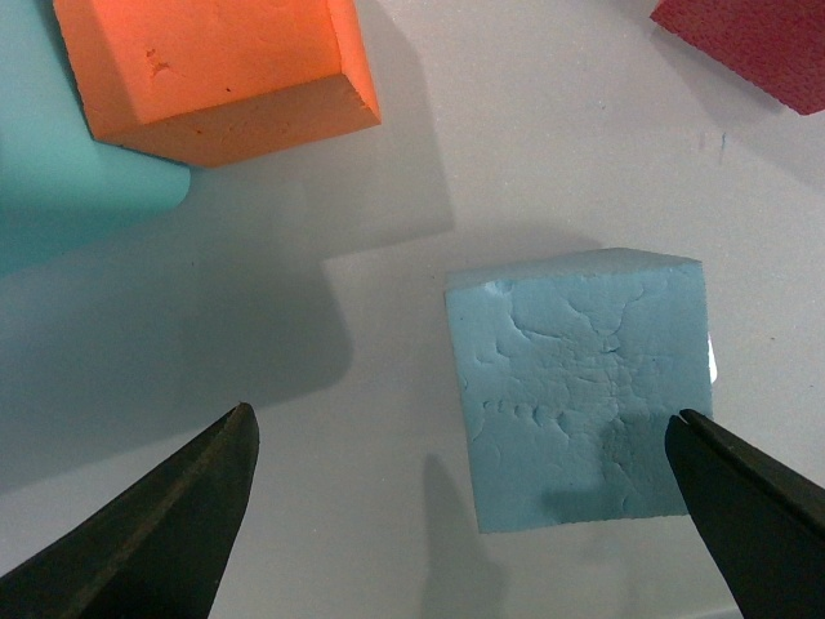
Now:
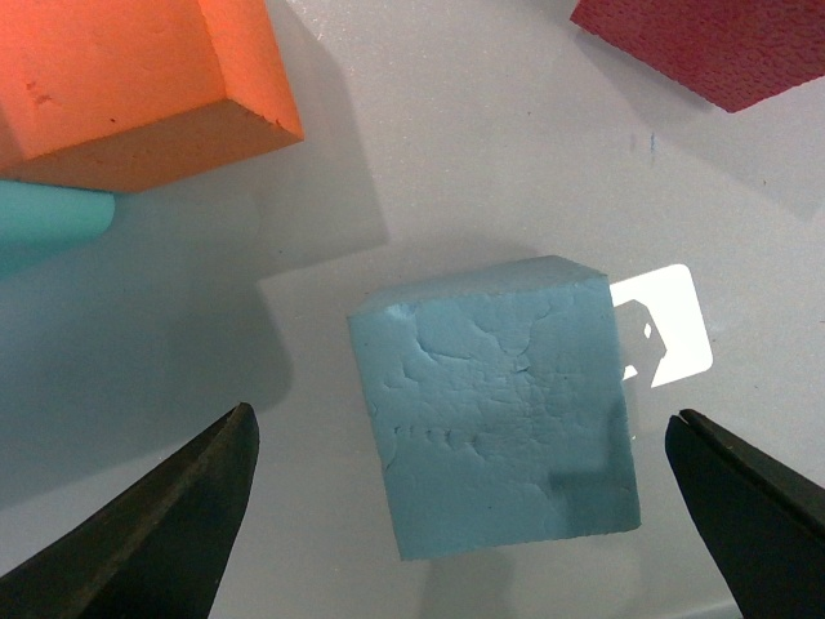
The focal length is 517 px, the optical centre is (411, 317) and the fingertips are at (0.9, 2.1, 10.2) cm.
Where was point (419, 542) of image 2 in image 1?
[500, 515]
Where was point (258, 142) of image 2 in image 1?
[343, 122]
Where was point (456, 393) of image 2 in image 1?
[546, 371]
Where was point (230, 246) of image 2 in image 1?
[297, 226]
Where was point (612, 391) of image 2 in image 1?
[699, 374]
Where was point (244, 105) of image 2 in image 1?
[351, 81]
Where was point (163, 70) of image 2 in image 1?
[281, 43]
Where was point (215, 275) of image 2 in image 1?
[281, 253]
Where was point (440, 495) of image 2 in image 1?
[523, 470]
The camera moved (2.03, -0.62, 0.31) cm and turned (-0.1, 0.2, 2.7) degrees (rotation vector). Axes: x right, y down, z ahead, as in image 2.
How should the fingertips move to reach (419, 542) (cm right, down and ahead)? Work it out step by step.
Same point in image 1: (500, 515)
Lens distortion: small
Corrected for the turn = (500, 515) rotated by (0.1, -0.2, -2.7) degrees = (507, 509)
Parallax in x = 507 - 419 = 88 px
Pixels from centre = 507 - 411 = 96 px
Depth = (focal length * move right - pixels from centre * move ahead) / parallax = (517 * 2.03 - 96 * 0.31) / 88 = (1049.51 - 29.76) / 88 = 1019.75 / 88 = 11.6 cm
Right of the camera = (x - centre x) * depth / focal length = (419 - 411) * 11.6 / 517 = 0.2 cm
Down from the camera = (y - centre y) * depth / focal length = (542 - 317) * 11.6 / 517 = 5.0 cm
From the fingertips = (right, down, depth) - fingertips = (0.2, 5.0, 11.6) - (0.9, 2.1, 10.2) = (-0.7, 2.9, 1.4) cm
Would the fingertips close on that exact spot? no
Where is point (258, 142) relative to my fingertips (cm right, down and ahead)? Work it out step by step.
Same point in image 1: (343, 122)
Lens distortion: small
Corrected for the turn = (343, 122) rotated by (0.1, -0.2, -2.7) degrees = (332, 124)
Parallax in x = 332 - 258 = 74 px
Pixels from centre = 332 - 411 = -79 px
Depth = (focal length * move right - pixels from centre * move ahead) / parallax = (517 * 2.03 - (-79) * 0.31) / 74 = (1049.51 - (-24.49)) / 74 = 1074 / 74 = 14.5 cm
Right of the camera = (x - centre x) * depth / focal length = (258 - 411) * 14.5 / 517 = -4.3 cm
Down from the camera = (y - centre y) * depth / focal length = (142 - 317) * 14.5 / 517 = -4.9 cm
From the fingertips = (right, down, depth) - fingertips = (-4.3, -4.9, 14.5) - (0.9, 2.1, 10.2) = (-5.2, -7.0, 4.3) cm
Would the fingertips close on that exact spot? no
